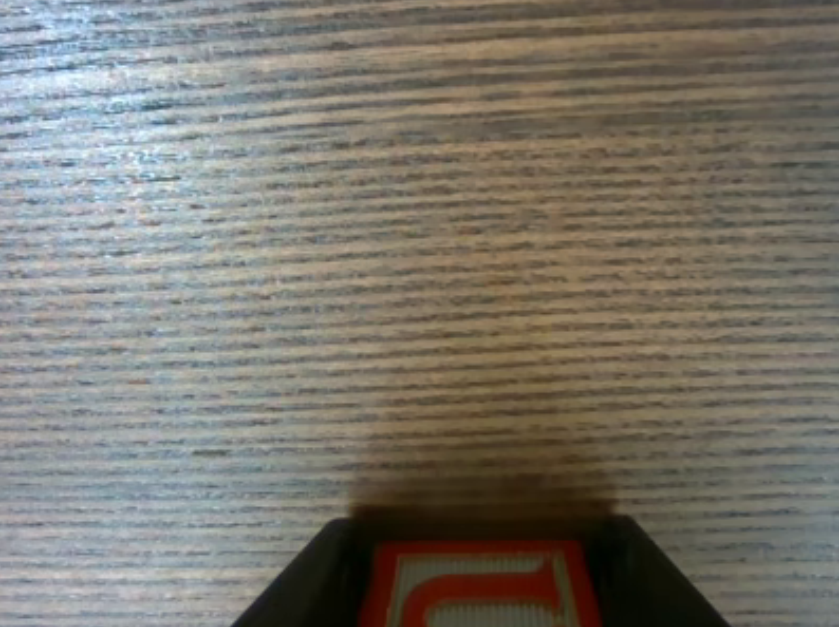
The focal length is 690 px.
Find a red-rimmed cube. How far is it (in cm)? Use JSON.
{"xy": [480, 621], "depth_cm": 8.2}
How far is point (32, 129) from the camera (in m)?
0.083
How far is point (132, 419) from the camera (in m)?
0.094
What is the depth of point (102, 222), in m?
0.087
